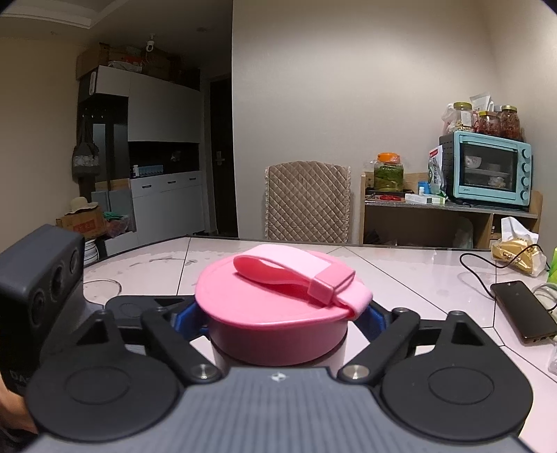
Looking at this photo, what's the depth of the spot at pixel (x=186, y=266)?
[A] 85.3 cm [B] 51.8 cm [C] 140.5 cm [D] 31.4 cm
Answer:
[B] 51.8 cm
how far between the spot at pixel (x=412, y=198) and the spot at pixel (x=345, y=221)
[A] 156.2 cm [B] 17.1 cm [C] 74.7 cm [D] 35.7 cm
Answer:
[D] 35.7 cm
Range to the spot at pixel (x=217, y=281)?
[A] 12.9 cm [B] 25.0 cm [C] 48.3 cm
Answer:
[A] 12.9 cm
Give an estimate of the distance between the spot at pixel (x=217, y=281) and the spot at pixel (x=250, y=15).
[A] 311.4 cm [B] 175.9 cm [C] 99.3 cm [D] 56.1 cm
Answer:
[B] 175.9 cm
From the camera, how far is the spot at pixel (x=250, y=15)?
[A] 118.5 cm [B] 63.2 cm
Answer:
[A] 118.5 cm
